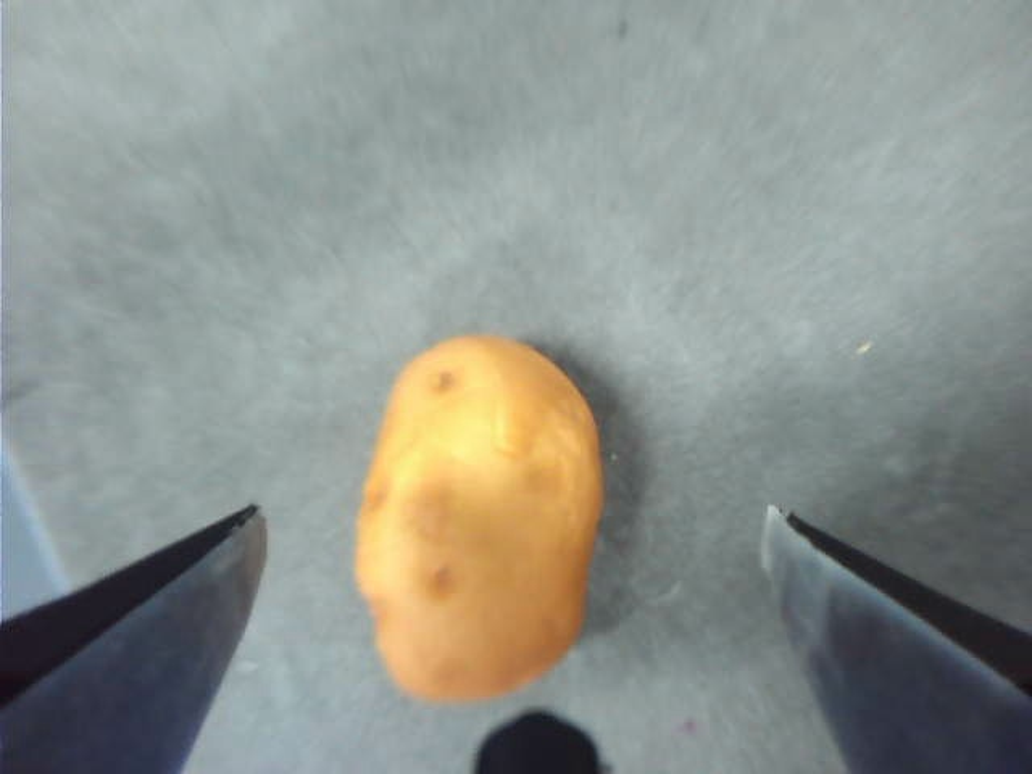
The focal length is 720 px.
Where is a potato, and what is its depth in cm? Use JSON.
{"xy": [481, 516], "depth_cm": 17.3}
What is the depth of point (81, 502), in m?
0.245
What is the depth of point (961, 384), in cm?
21.8
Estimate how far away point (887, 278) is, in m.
0.228
